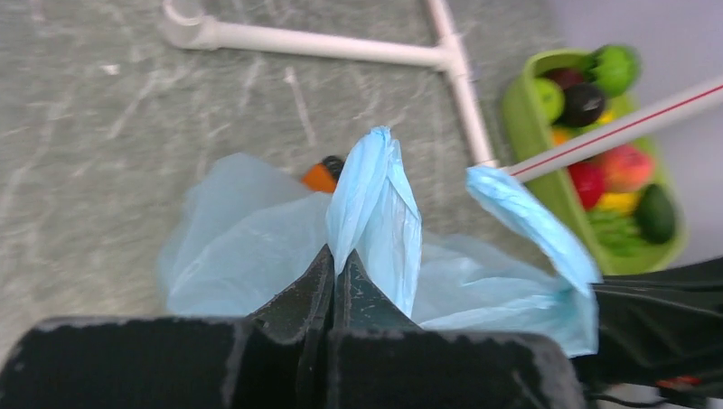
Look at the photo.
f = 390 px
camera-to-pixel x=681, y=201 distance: 69.5 centimetres
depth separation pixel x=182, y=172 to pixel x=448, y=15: 25.6 centimetres
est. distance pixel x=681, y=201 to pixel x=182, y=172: 81.2 centimetres
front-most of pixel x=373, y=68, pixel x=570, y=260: Pixel x=570, y=260
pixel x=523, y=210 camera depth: 24.1 centimetres
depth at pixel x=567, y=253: 24.4 centimetres
